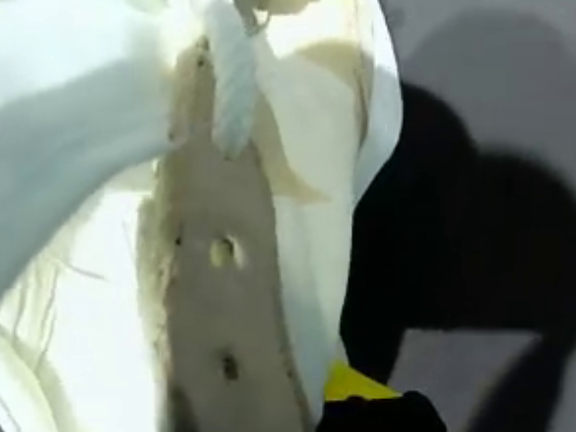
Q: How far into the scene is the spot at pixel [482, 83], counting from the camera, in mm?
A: 132
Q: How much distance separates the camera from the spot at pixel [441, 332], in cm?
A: 14.8
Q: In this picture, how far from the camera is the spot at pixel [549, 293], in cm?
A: 13.4
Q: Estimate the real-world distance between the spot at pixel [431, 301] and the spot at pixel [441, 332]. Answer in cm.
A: 1.4
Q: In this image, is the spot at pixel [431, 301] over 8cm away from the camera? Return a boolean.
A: True
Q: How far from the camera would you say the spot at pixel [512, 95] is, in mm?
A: 130
